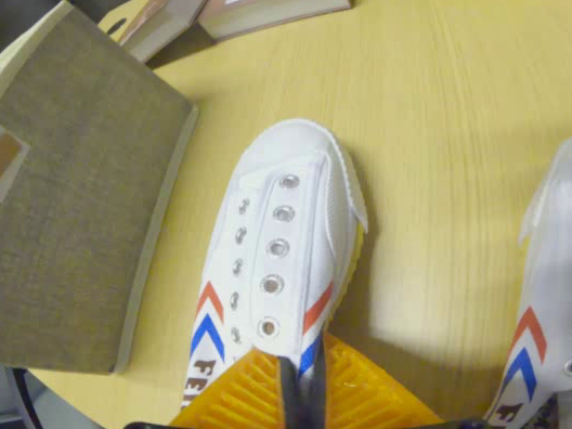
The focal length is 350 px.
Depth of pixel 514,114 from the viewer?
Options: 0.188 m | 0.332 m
0.188 m
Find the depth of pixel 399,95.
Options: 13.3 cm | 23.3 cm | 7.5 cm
23.3 cm
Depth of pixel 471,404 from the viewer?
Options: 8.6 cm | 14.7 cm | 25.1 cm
14.7 cm
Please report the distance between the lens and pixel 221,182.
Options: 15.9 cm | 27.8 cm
27.8 cm
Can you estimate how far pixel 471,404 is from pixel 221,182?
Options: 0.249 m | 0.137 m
0.249 m
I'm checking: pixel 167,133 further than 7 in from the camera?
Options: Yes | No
Yes
